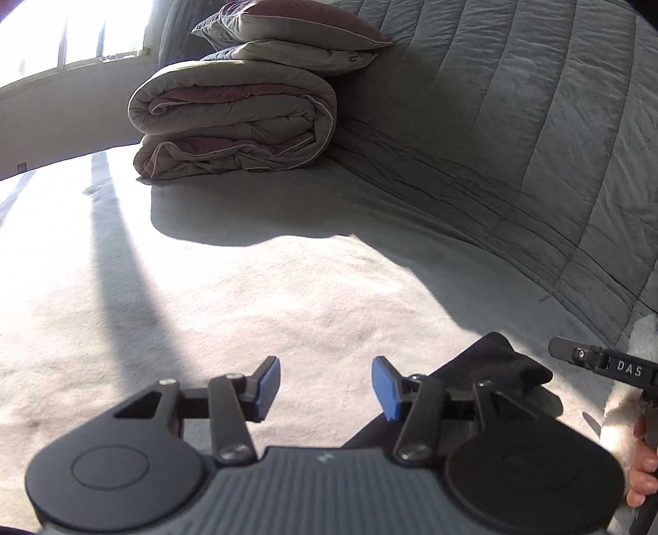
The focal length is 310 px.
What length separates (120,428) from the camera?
2.39 inches

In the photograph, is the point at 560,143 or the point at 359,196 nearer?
the point at 560,143

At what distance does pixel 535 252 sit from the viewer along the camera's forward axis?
0.403 meters

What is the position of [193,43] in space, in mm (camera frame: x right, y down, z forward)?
(-842, -1574, 1362)

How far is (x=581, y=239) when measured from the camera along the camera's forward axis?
36.5cm

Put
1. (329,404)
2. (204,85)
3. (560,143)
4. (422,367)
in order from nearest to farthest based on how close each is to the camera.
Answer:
1. (329,404)
2. (422,367)
3. (560,143)
4. (204,85)

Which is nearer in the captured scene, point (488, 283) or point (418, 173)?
point (488, 283)

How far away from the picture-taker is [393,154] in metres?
0.667

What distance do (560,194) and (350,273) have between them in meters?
0.386

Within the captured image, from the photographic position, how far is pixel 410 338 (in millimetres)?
297

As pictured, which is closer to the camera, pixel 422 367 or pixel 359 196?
pixel 422 367

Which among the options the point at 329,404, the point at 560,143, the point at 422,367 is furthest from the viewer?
the point at 560,143

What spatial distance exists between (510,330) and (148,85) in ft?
2.564

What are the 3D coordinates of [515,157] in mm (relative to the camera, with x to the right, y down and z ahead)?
(343, -237, 438)

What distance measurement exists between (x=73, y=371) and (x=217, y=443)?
9.47 inches

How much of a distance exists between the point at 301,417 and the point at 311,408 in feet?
0.038

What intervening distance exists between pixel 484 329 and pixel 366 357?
154mm

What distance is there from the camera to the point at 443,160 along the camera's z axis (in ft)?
1.873

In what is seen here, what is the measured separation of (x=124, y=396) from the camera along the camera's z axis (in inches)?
7.72

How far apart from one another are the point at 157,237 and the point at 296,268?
0.213m

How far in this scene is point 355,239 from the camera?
444 mm

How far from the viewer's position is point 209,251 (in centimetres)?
37.5

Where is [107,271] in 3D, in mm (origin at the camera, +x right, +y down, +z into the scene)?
(-269, -22, 314)
